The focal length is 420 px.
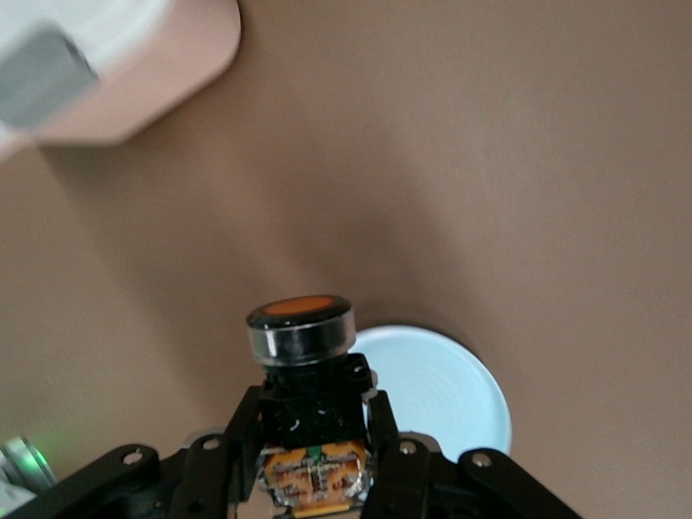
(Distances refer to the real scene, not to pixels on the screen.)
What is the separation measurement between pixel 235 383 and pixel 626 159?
39.9 cm

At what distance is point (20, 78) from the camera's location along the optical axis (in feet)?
0.75

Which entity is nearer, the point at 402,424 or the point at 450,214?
the point at 450,214

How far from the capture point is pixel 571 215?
333 millimetres

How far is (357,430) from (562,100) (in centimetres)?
30.3

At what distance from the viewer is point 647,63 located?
30.4 centimetres

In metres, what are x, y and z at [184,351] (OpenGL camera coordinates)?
(-0.168, -0.093, -0.428)

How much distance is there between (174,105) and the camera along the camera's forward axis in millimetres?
380

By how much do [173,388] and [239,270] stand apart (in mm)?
155

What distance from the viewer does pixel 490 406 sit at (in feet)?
1.20

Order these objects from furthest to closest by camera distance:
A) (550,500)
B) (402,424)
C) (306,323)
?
(402,424) → (306,323) → (550,500)

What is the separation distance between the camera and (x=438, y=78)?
333 millimetres

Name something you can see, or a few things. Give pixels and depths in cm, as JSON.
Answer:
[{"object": "small orange switch", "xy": [306, 416], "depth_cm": 13.6}]

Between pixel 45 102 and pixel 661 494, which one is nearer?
pixel 45 102

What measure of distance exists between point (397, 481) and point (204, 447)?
5.4 cm

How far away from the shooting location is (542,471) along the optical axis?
37.7 cm

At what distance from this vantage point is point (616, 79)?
30.9 cm

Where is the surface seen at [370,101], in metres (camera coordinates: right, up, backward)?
(0.018, 0.133, -0.346)
